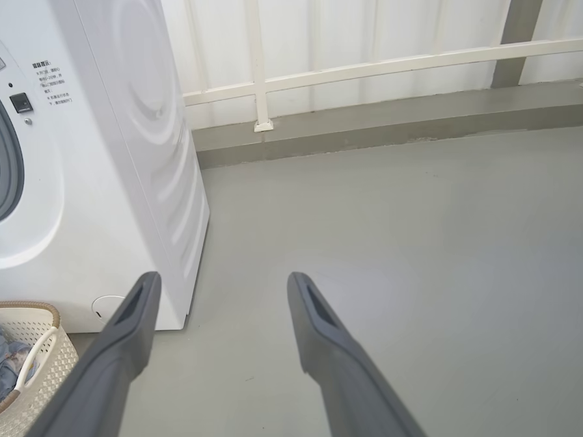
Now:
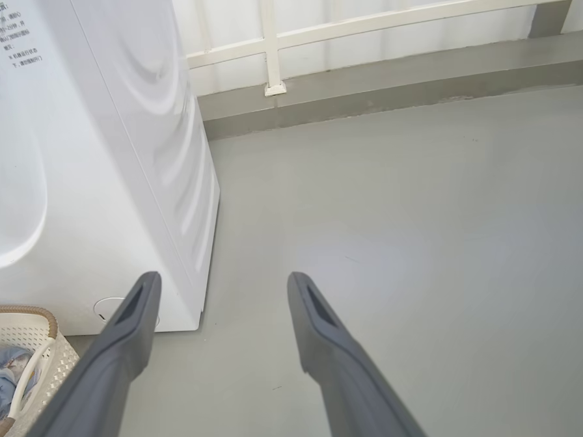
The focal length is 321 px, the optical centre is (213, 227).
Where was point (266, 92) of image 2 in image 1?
[255, 128]
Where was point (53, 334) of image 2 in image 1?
[55, 326]
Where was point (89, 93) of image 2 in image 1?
[104, 126]
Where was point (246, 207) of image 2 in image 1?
[233, 228]
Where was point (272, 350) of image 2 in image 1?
[246, 348]
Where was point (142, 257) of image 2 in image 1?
[138, 262]
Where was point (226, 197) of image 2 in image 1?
[215, 218]
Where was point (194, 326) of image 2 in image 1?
[179, 327]
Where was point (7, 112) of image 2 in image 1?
[39, 137]
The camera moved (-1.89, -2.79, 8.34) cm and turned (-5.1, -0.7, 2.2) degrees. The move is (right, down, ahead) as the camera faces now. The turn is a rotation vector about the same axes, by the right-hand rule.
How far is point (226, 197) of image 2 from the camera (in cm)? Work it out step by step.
Same point in image 1: (215, 218)
Lens distortion: small
With the camera's turn undone = (215, 218) rotated by (5.1, 0.7, -2.2) degrees = (218, 189)
Shift in x = 218 - 226 = -8 px, too small to triangulate
Estimated depth ≈ 80.5 cm
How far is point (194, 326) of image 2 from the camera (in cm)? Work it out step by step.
Same point in image 1: (179, 327)
Lens distortion: small
With the camera's turn undone = (179, 327) rotated by (5.1, 0.7, -2.2) degrees = (187, 297)
Shift in y = 297 - 326 = -29 px
Pixels from centre = 297 - 227 = 70 px
Depth = (focal length × move down - pixels from centre × move ahead) / shift = (321 × (-2.79) - 70 × 8.34) / (-29) = (-895.59 - 583.8) / (-29) = -1479.39 / (-29) = 51.0 cm
